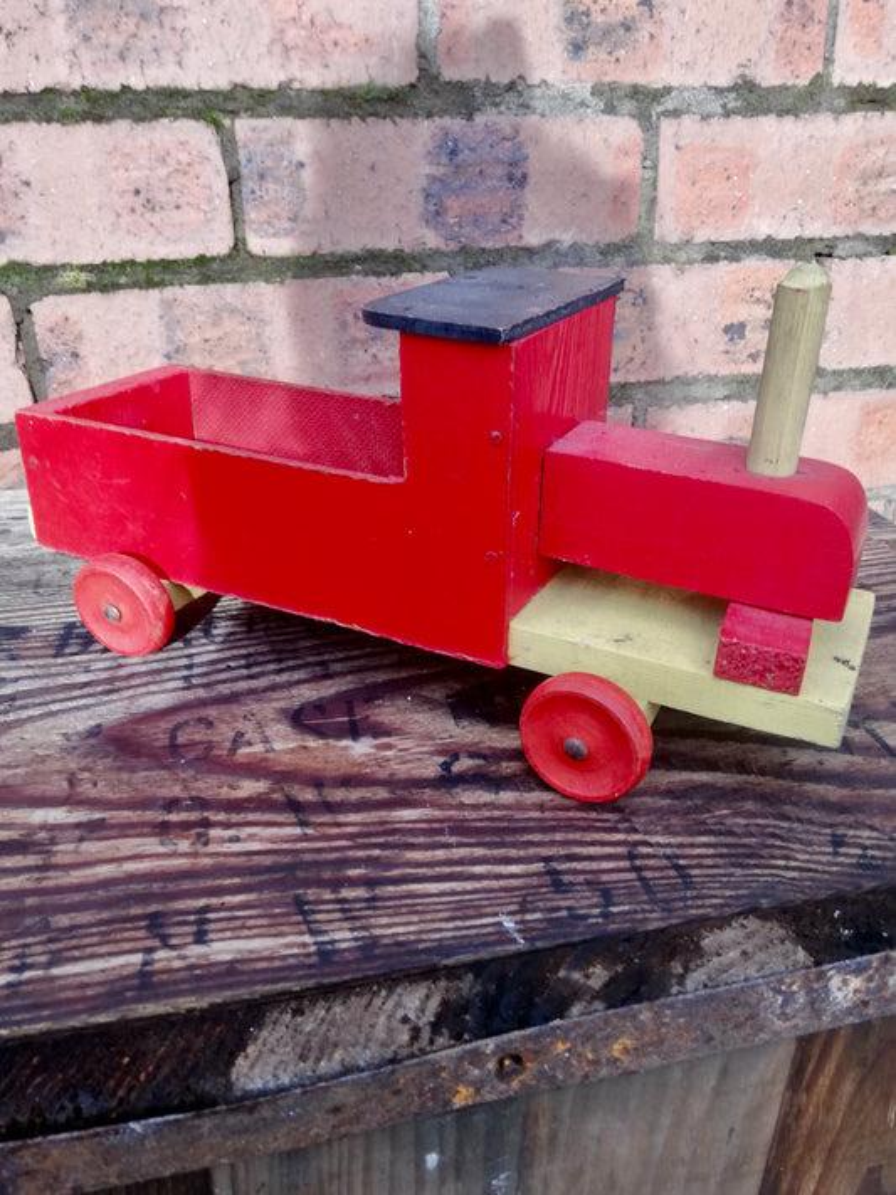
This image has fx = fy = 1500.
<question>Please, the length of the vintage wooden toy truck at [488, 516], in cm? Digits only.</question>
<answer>33.6</answer>
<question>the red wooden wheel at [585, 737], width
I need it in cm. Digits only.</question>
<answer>5.3</answer>
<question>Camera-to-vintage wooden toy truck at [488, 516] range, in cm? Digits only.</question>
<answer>57.4</answer>
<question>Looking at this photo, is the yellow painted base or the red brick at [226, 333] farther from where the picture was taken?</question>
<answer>red brick</answer>
